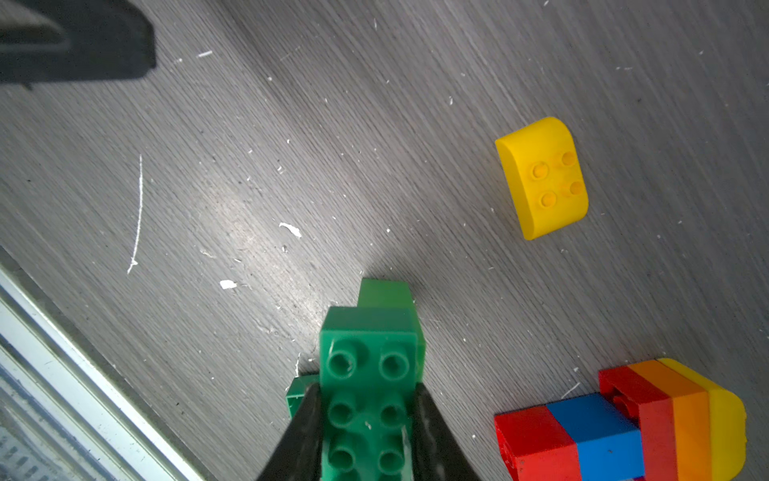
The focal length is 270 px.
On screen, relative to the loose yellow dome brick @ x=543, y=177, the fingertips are lower.
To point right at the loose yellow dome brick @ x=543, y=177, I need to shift 0.09 m to the right and 0.05 m up.
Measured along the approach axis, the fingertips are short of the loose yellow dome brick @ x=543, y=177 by 0.09 m.
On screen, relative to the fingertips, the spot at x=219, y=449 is lower.
